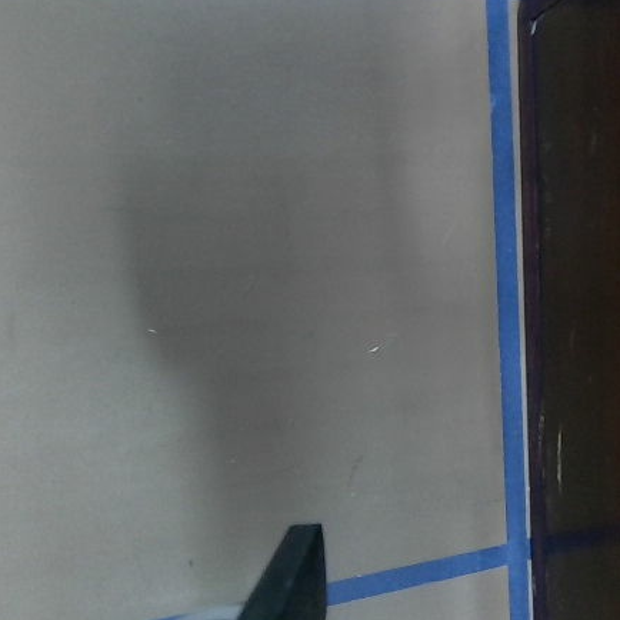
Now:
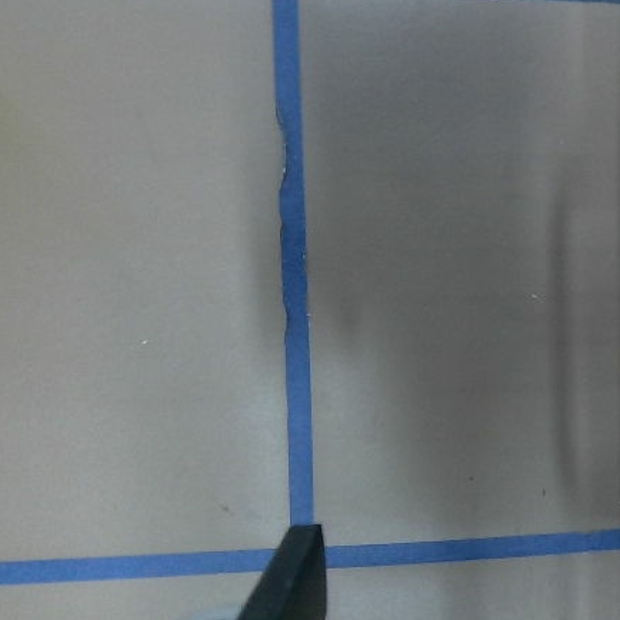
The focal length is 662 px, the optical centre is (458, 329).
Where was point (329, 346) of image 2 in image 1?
out of view
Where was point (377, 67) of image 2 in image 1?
out of view
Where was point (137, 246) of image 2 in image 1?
out of view
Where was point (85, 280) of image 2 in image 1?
out of view
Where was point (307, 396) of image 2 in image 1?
out of view
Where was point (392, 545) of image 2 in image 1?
out of view
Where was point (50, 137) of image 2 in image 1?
out of view
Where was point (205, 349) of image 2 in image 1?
out of view
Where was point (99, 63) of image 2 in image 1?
out of view
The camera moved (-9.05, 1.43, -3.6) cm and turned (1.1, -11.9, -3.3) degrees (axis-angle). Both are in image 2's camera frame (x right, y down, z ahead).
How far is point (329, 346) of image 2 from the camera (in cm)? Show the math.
In image 1: out of view, so can't triangulate
Estimated depth ~ 27.6 cm
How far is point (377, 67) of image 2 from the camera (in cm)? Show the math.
In image 1: out of view, so can't triangulate
Estimated depth ~ 26.8 cm
